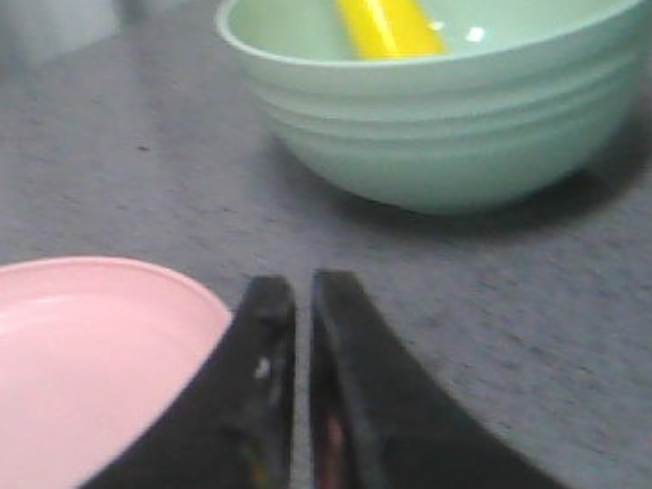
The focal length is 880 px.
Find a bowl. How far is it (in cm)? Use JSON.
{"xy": [543, 4], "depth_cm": 45.6}
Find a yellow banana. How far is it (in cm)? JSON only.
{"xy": [389, 25], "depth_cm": 43.6}
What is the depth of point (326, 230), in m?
0.406
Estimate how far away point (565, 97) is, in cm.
32.8
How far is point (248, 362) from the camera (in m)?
0.087
